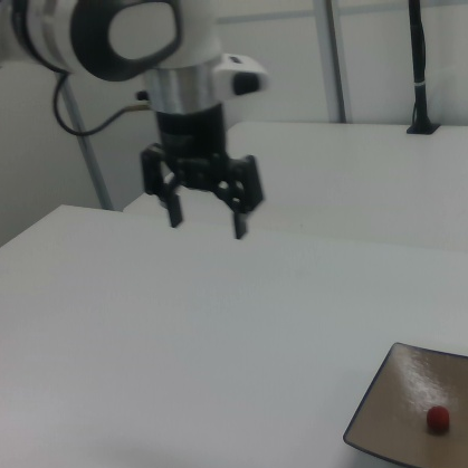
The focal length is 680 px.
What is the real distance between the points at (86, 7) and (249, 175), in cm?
25.5
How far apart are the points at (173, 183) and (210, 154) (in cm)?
6.8
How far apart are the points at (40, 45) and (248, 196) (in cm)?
26.4
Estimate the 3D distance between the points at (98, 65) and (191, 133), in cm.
14.4
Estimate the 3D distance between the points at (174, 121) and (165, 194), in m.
0.123
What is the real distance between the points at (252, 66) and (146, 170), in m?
0.184
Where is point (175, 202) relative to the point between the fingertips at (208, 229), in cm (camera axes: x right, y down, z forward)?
-4.0, -3.3, 0.2
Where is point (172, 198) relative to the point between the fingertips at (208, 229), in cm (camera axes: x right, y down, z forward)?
-4.3, -3.8, -0.6
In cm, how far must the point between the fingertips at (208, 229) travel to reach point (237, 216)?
6.0
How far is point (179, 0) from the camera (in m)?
0.644
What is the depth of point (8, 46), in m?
0.653
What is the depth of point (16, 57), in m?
0.665
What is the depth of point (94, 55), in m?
0.597
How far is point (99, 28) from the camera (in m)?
0.586
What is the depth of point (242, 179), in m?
0.758
